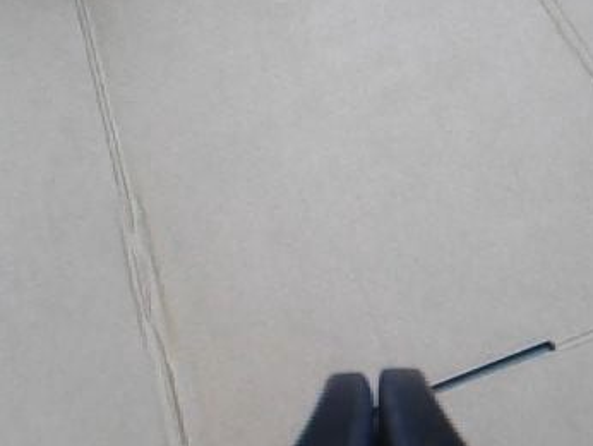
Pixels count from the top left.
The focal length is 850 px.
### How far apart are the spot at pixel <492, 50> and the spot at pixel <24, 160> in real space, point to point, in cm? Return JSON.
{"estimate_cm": 18.9}

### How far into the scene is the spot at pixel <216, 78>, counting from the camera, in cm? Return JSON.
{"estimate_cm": 34.7}

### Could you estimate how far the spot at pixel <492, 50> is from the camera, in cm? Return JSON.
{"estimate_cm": 32.7}

